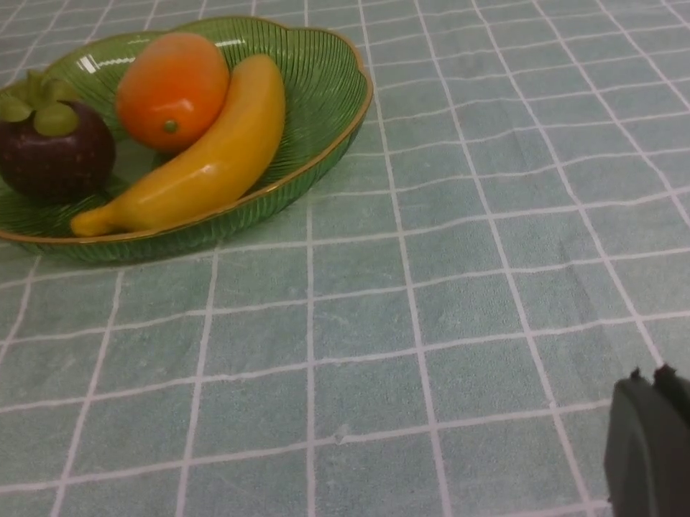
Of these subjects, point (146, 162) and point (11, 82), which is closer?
point (146, 162)

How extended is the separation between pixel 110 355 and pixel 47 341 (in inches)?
1.36

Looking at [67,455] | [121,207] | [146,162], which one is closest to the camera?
[67,455]

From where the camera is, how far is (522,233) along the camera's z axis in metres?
0.316

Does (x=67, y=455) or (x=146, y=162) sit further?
(x=146, y=162)

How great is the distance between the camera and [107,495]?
24.7 cm

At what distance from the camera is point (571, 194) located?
33.3 cm

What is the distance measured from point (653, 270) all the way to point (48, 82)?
325 millimetres

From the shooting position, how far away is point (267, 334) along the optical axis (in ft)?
0.960

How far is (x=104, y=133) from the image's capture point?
380mm

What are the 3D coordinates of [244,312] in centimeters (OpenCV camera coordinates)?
(-4.6, 2.5, 30.4)

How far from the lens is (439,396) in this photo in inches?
9.99

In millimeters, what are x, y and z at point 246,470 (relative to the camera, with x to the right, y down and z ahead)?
(-36, 79, 244)

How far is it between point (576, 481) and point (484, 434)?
1.41 inches

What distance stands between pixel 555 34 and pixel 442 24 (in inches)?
3.51

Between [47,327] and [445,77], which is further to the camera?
[445,77]

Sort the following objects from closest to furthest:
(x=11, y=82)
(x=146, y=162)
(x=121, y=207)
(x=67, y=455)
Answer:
(x=67, y=455), (x=121, y=207), (x=146, y=162), (x=11, y=82)

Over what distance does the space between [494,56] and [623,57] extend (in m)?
0.086

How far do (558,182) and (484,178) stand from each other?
0.039 metres

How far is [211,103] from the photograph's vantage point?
0.379 metres

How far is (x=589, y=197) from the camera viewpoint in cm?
32.9

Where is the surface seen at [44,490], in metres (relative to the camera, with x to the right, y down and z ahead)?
(-0.112, 0.087, 0.253)

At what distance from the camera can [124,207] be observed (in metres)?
0.329
